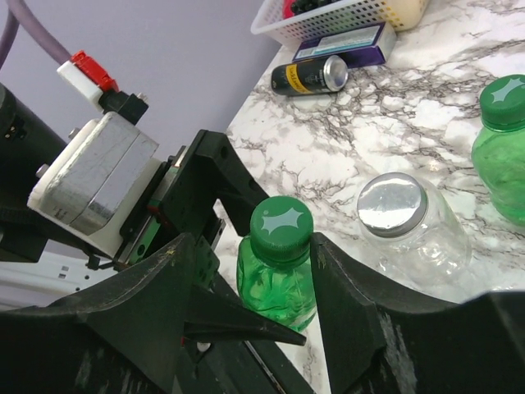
Imagine someone sliding the small cap at (392, 201) over to the green cap at (502, 100). Right or left, in the image?
A) left
B) right

B) right

Is the small cap at (392, 201) supposed to come closer to the camera or go farther from the camera to get to the yellow label?
A) closer
B) farther

B) farther

With the green bottle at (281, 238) as the destination, does the yellow label travel closer to the camera or farther from the camera?
A) farther
B) closer

B) closer

Given the yellow label, is the green cap at (502, 100) left or right of it in the image?
A) right
B) left

A) right

With respect to the yellow label, where is the green cap at (502, 100) in depth from the camera: closer or farther?
A) closer
B) farther

A) closer

